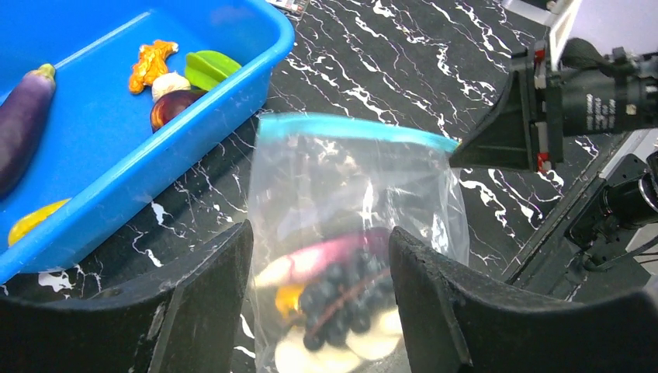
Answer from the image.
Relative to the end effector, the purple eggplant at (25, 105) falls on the left.
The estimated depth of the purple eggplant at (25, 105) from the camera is 392 millimeters.
